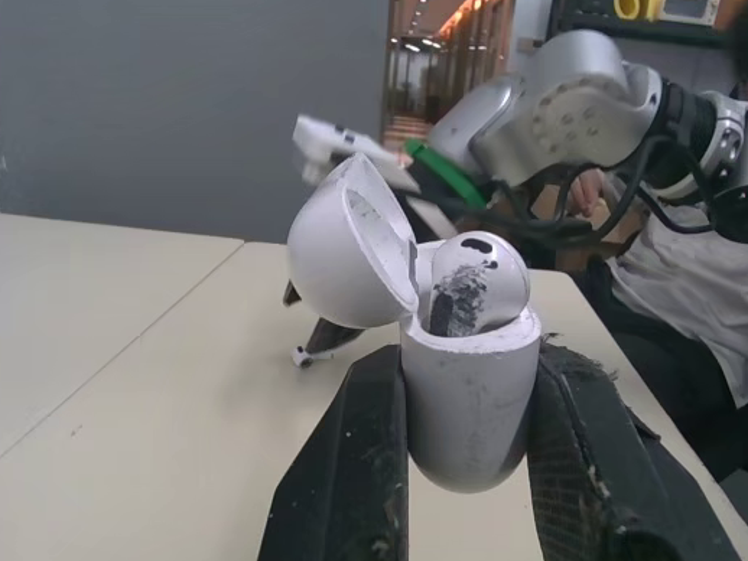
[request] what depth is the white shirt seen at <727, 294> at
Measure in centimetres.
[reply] 103.5 centimetres
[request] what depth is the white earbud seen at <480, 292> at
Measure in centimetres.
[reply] 7.9 centimetres
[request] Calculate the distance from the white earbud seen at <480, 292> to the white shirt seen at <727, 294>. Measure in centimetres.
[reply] 110.8 centimetres
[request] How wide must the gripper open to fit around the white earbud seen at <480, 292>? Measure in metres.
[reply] 0.014 metres
